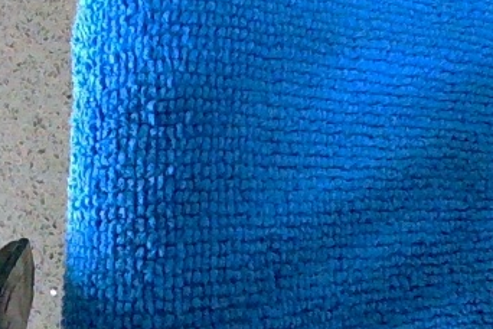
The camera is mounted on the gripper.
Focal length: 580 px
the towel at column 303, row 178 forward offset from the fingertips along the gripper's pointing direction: 0.5 cm
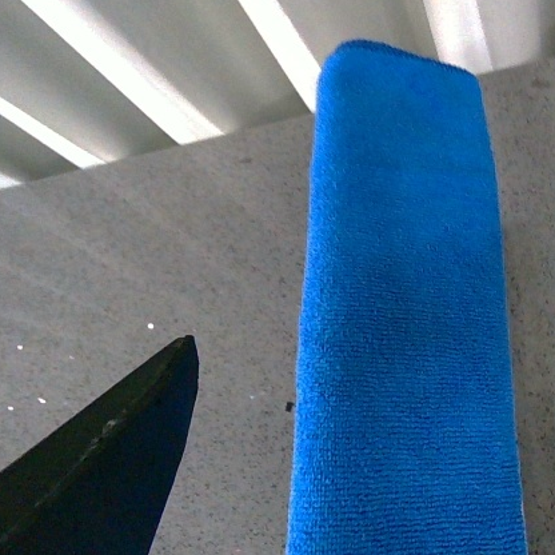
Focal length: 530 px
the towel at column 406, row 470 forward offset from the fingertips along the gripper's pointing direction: 6.6 cm
